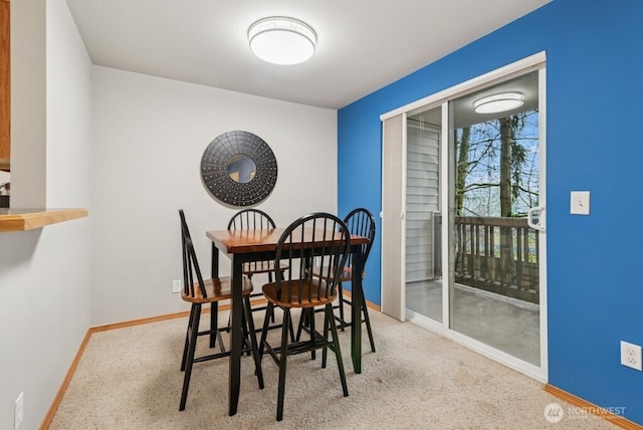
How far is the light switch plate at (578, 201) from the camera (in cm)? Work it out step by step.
Endpoints: (580, 190), (580, 215)
Actual size ≈ 13.8 cm
Size in pixels = 215 - 190 = 25 px
Focal length ≈ 310 px
Distance from the camera = focal length * actual size / size in pixels = 310 * 13.8 / 25 = 171.1 cm
